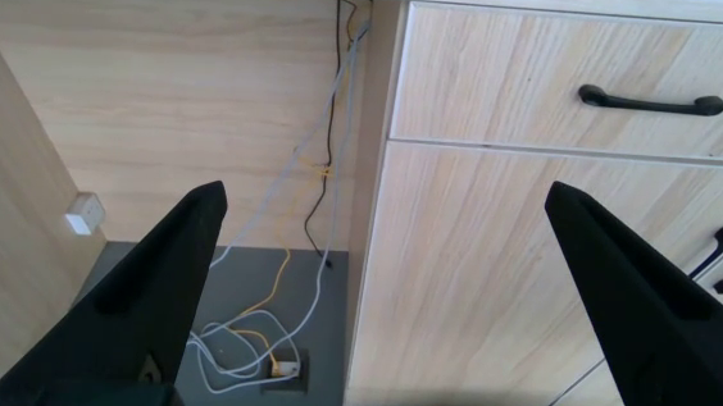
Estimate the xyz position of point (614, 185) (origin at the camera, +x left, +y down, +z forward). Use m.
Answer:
(-0.264, -0.018, 0.460)

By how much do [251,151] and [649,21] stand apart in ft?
2.998

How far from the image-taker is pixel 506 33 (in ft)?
1.128

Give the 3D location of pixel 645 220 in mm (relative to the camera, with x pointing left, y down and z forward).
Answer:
(-322, 21, 499)

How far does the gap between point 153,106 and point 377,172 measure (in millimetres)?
781

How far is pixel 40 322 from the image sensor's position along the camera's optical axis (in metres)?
1.088

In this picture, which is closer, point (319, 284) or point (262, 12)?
point (262, 12)

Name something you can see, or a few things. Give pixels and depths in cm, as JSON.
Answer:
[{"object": "cupboard doors", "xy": [487, 268], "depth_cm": 56.9}]

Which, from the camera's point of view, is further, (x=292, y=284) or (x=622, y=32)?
(x=292, y=284)

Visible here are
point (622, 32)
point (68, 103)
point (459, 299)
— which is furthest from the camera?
point (68, 103)

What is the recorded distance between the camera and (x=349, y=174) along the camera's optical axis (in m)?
1.138

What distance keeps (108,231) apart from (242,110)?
0.667 m

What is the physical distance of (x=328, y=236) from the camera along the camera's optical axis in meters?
1.318

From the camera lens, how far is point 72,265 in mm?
1191

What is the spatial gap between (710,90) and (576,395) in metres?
0.704

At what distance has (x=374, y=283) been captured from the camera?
23.63 inches

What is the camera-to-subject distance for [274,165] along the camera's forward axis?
113.4cm

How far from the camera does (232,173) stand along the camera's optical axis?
115.8cm
